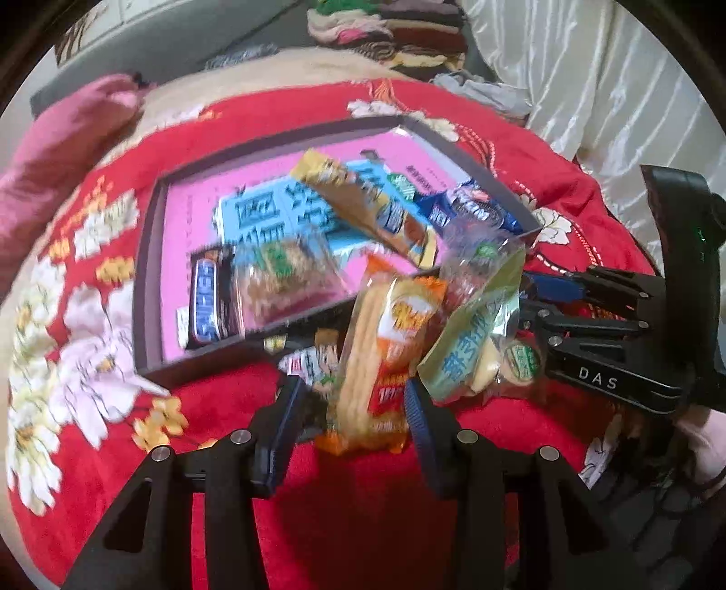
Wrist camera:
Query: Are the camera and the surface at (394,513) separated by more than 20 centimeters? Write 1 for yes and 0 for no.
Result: 0
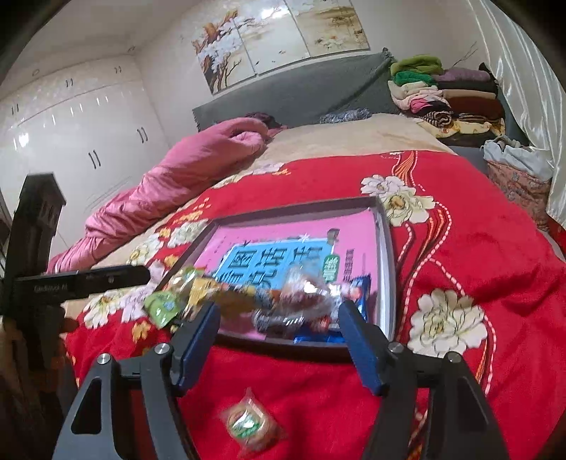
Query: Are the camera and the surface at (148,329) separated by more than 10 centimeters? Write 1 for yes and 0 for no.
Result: 1
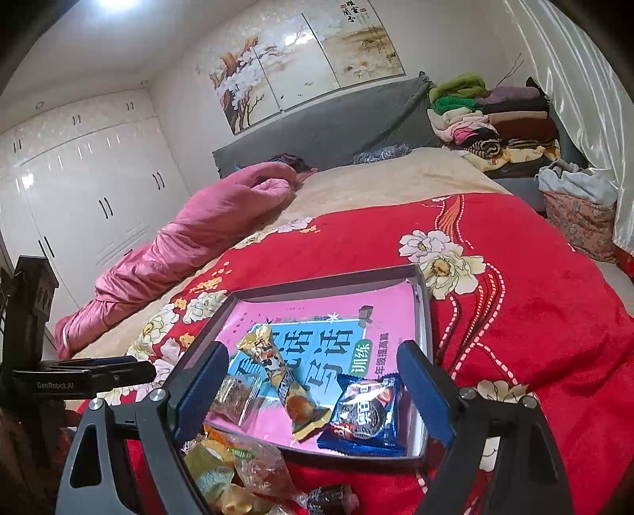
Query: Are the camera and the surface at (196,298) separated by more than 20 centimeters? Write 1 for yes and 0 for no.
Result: 1
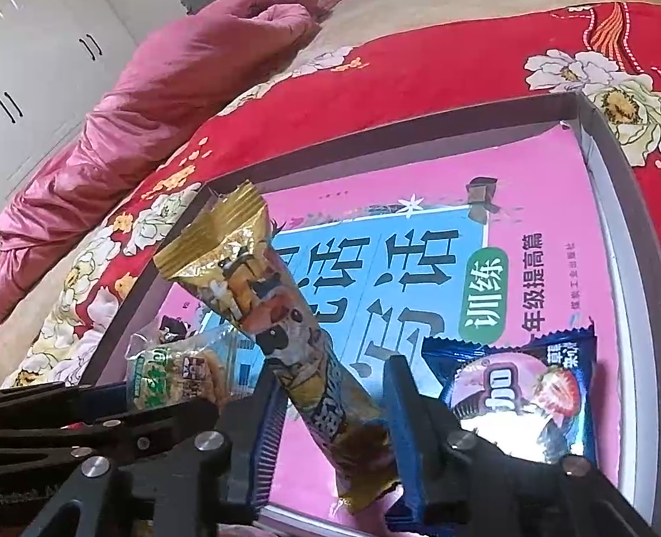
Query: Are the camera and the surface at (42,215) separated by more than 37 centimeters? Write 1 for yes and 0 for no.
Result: 1
